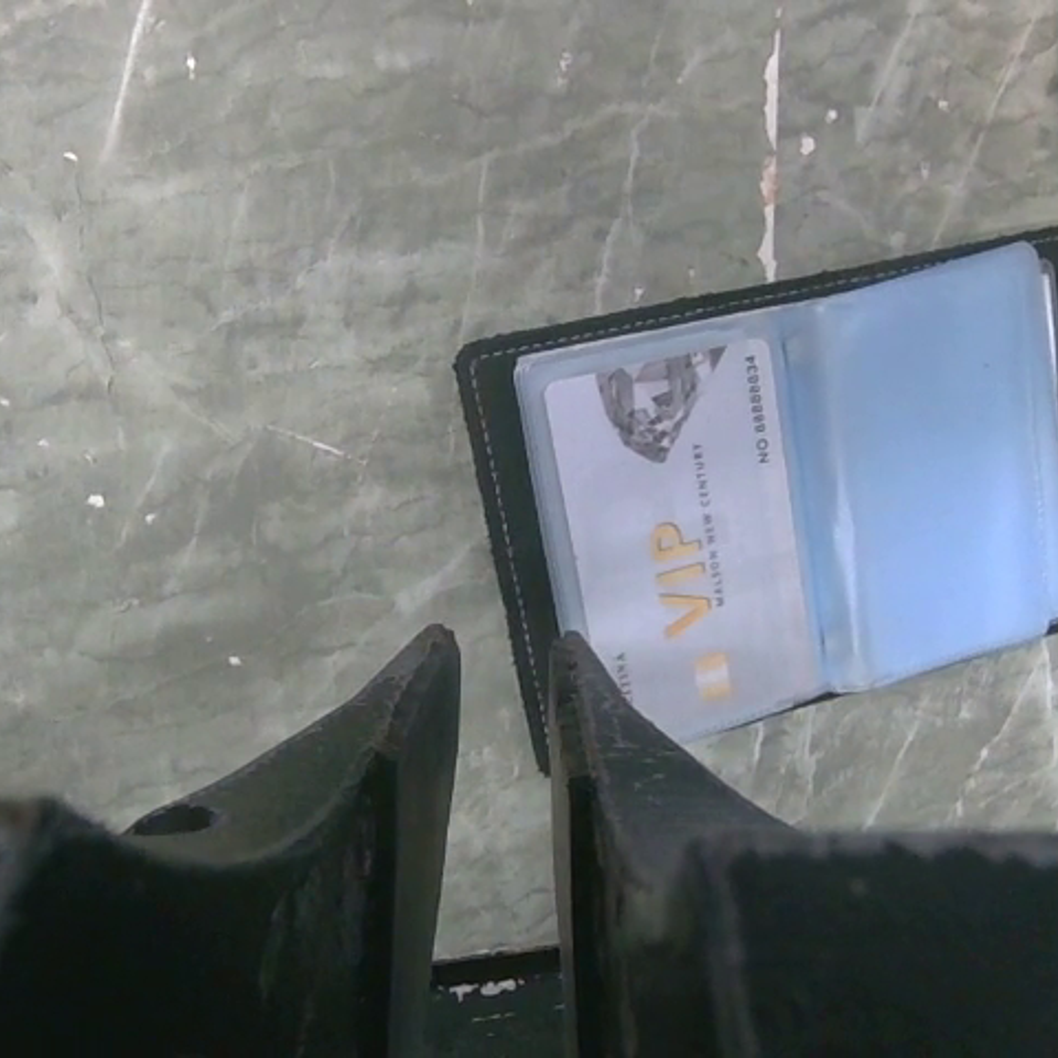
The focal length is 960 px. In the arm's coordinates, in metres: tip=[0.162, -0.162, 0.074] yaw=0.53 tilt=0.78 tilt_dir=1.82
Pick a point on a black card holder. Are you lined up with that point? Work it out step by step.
Black card holder: at (488, 358)
Where the gripper would land if lowered straight down: (436, 567)
Offset right in the picture ≈ 0.010 m
Offset up in the picture ≈ 0.046 m
Picture right, in the arm's axes = (cos(yaw), sin(yaw)) = (cos(0.53), sin(0.53)) = (0.863, 0.506)
Picture up, in the arm's axes = (-sin(yaw), cos(yaw)) = (-0.506, 0.863)
Move = offset right · picture right + offset up · picture up = 0.010 · (0.863, 0.506) + 0.046 · (-0.506, 0.863) = (-0.015, 0.045) m
New position = tip + move = (0.162, -0.162) + (-0.015, 0.045) = (0.147, -0.117) m
Length of the move = √((-0.015)² + 0.045²) = 0.047 m
Lined up (within 0.02 m)? 0.047 ≥ 0.02, so no
